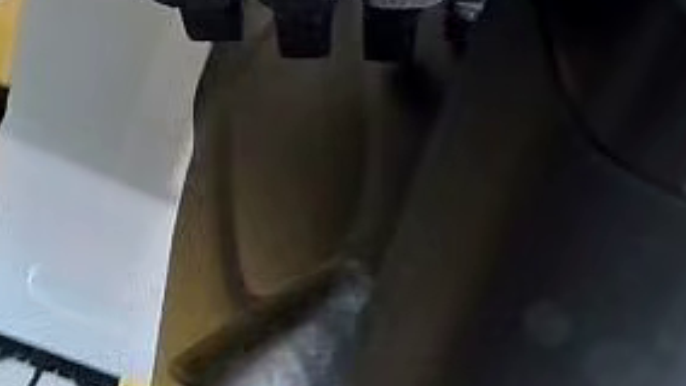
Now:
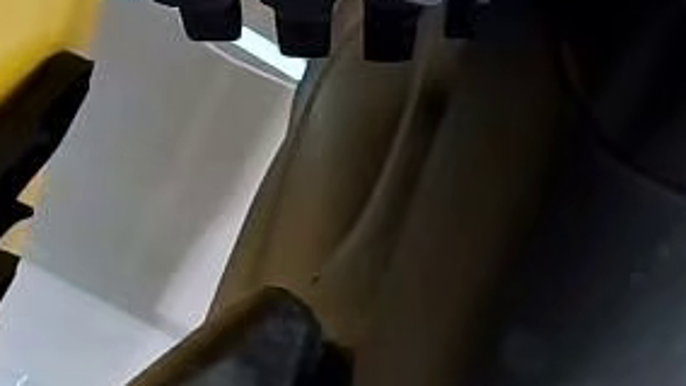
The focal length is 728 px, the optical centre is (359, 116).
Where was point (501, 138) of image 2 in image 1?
on the gripper
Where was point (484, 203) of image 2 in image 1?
on the gripper
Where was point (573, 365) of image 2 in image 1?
on the gripper
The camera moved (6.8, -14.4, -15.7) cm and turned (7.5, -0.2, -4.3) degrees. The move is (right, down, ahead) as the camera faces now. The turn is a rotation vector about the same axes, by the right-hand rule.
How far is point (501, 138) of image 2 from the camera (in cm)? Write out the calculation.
Same point in image 1: it moves with the camera, so can't triangulate
Depth ≈ 6.4 cm
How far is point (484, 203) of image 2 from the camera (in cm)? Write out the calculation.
Same point in image 1: it moves with the camera, so can't triangulate
Depth ≈ 6.6 cm
